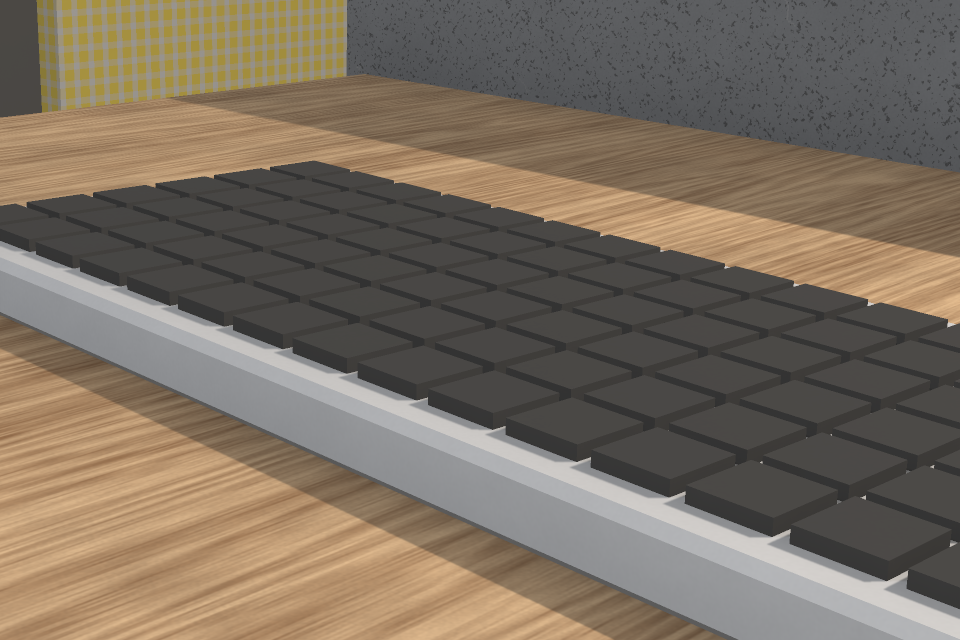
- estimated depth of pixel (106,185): 51.5 cm
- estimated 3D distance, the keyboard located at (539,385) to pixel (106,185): 26.3 cm
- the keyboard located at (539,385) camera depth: 29.2 cm
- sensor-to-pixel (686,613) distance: 23.7 cm
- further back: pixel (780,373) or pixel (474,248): Pixel (474,248)
